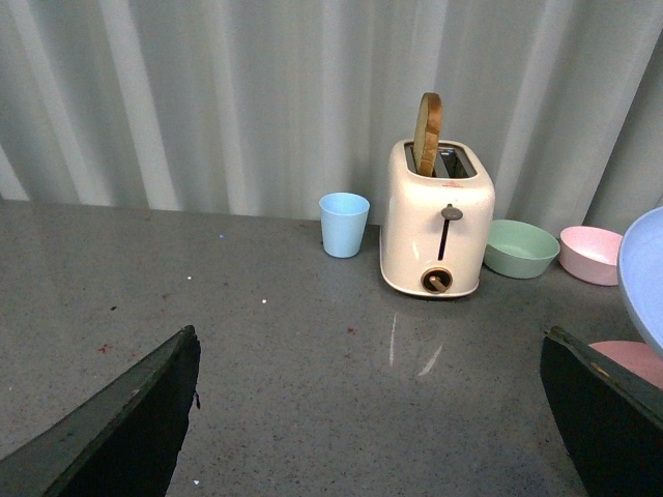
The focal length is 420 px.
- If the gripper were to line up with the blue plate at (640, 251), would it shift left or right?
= right
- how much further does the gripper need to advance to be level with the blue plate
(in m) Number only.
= 0.214
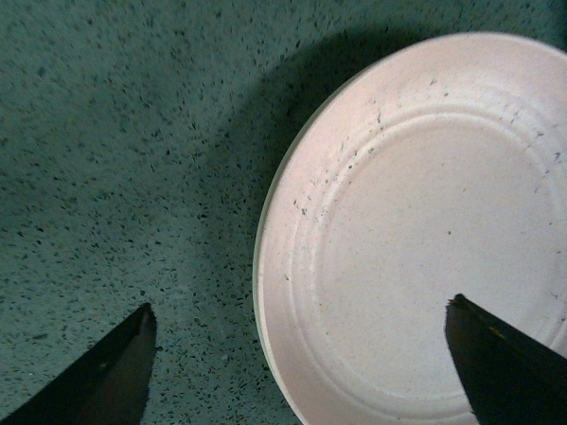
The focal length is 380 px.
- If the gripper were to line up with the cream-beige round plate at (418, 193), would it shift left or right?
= right
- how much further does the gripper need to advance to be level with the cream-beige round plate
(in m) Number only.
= 0.109
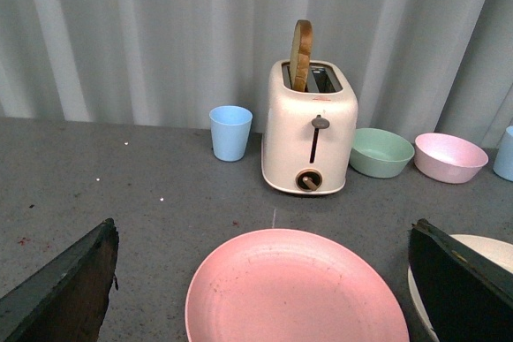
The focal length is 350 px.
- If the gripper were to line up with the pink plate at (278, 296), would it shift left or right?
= right
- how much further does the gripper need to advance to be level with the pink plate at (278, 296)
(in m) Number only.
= 0.196
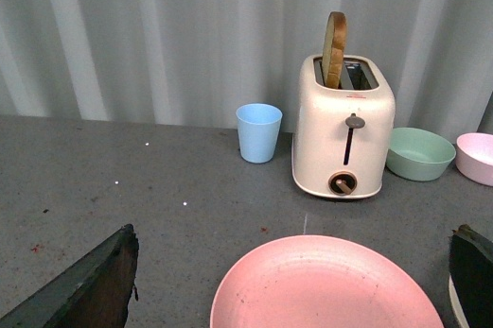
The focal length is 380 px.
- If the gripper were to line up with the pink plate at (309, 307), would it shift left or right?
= right
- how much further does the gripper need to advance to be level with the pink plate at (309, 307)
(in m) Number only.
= 0.196
